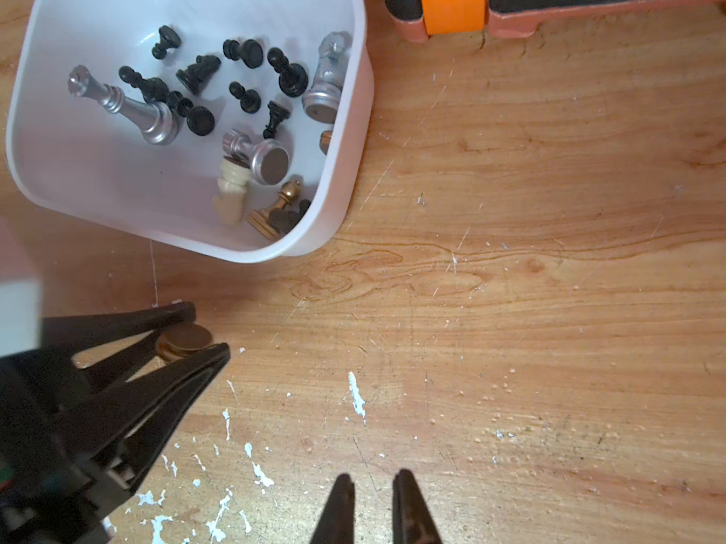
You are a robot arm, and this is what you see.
- What three-part shift, in the hand's frame, reaches the white storage box at [86, 168] in centimetres? Positive means left and up and forward.
= (+23.4, +3.6, +23.5)
- What three-part shift, in the hand's frame, reaches the dark pawn at [276, 112] in centimetres? Positive means left and up and forward.
= (+7.0, +7.5, +21.2)
- What three-part shift, in the hand's frame, reaches the black pawn at [291, 72] in centimetres? Positive means left and up and forward.
= (+6.0, +9.9, +22.1)
